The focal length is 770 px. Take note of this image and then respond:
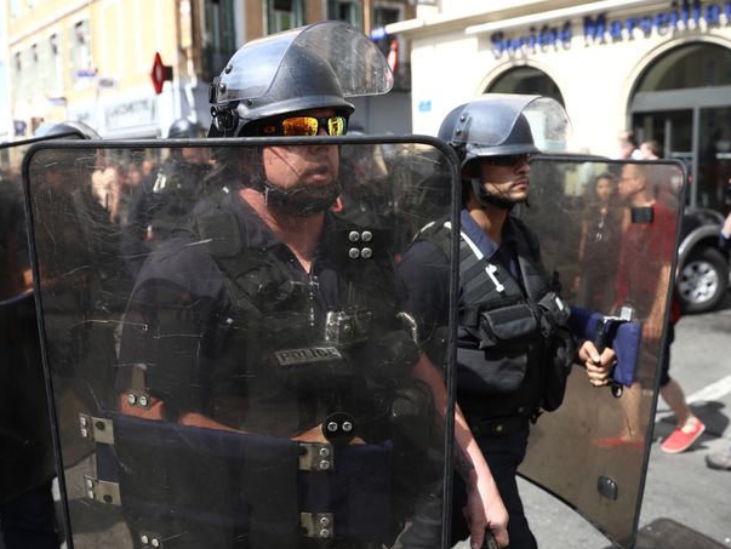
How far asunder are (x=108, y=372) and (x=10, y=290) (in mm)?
1181

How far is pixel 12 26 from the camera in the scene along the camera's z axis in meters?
25.1

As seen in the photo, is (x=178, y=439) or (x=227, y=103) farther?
(x=227, y=103)

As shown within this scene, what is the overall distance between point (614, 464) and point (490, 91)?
11.2 meters

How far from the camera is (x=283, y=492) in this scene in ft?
4.20

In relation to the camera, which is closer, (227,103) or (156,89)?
(227,103)

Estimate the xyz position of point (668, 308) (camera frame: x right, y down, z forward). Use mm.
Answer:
(910, 103, 2344)

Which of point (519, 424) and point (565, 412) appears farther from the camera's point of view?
point (565, 412)

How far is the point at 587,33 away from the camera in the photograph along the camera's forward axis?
38.2 feet

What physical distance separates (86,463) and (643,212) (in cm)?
182

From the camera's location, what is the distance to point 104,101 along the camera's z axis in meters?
21.5

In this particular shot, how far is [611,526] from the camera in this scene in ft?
8.05

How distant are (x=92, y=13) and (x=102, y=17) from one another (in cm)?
50

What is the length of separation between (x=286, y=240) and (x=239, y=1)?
2044cm

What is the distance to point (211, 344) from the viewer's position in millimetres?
1285

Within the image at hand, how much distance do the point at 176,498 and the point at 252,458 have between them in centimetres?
17

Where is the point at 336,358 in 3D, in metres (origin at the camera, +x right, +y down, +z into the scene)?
(-0.05, 0.14, 1.27)

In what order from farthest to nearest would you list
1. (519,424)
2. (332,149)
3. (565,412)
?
(565,412) → (519,424) → (332,149)

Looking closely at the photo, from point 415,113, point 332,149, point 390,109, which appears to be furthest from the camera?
point 390,109

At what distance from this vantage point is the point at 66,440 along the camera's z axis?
1372 millimetres

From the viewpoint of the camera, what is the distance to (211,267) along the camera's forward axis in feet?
4.17

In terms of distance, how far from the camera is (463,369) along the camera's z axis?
217 cm

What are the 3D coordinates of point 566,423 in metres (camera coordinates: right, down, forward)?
(0.70, 0.52, 2.68)
